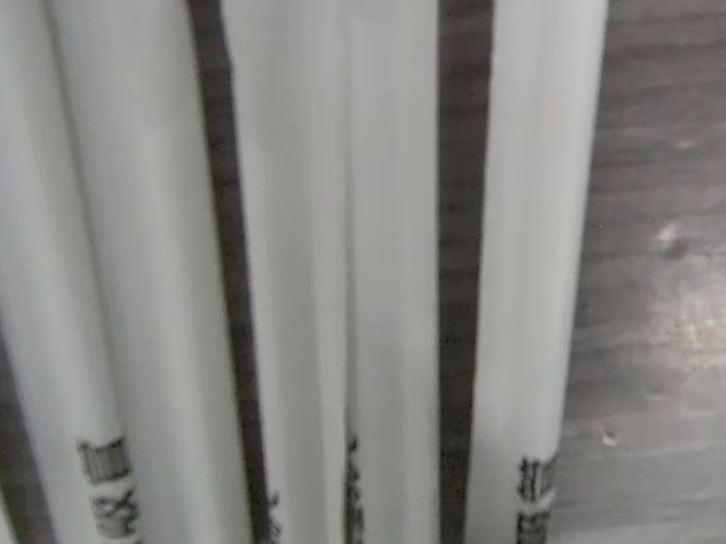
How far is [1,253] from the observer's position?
8.8cm

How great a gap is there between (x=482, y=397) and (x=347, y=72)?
0.130 ft

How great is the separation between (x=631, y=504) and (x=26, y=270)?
0.261 feet

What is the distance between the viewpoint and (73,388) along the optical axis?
94 mm

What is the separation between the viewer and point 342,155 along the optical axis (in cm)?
8.1

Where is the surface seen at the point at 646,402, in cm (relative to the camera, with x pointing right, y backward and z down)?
(3.7, -9.3, 1.6)

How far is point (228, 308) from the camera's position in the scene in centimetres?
9.3

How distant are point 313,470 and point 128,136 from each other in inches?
1.72

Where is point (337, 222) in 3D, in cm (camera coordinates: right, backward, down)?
(-0.2, -8.4, -0.5)

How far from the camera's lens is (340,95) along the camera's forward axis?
0.256 ft

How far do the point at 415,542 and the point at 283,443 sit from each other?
0.022m

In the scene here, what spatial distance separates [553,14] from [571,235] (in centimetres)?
2.3

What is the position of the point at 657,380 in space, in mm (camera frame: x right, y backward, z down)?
(38, -91, 13)

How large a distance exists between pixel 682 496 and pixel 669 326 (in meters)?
0.025

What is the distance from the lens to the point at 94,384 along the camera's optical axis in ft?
0.307

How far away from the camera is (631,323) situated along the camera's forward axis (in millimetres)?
88

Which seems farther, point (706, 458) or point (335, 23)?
point (706, 458)

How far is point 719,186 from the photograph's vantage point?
8.0 cm

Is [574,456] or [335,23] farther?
[574,456]

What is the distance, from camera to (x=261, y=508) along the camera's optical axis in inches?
4.11
